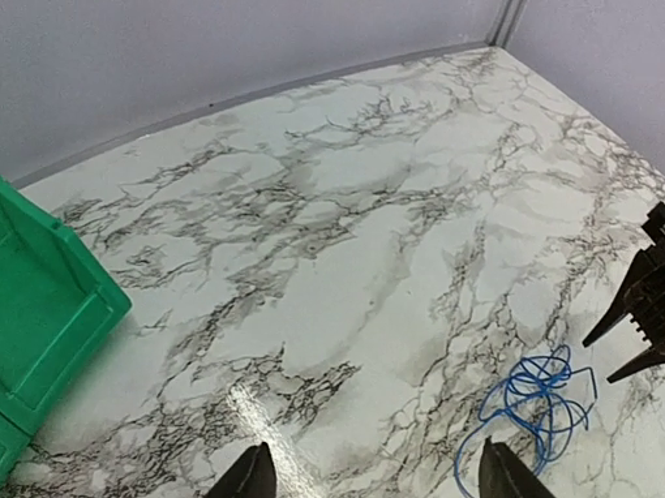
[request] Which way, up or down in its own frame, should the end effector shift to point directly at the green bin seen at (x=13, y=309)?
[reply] down
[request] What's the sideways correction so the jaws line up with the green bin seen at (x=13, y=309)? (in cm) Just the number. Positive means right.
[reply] -29.0
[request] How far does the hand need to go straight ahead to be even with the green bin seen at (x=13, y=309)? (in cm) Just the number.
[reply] 15.7
